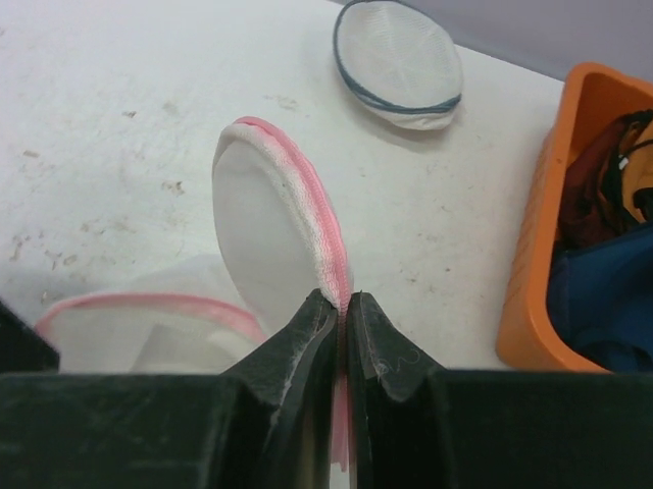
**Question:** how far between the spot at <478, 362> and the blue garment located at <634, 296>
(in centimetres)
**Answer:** 14.2 centimetres.

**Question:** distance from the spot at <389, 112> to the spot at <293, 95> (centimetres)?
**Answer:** 11.2 centimetres.

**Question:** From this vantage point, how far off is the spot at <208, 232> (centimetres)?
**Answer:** 40.0 centimetres.

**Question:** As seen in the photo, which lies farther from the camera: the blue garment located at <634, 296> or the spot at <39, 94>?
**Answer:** The spot at <39, 94>.

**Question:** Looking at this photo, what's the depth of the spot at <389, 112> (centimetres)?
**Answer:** 46.7 centimetres.

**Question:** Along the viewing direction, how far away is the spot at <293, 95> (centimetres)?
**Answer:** 49.9 centimetres.

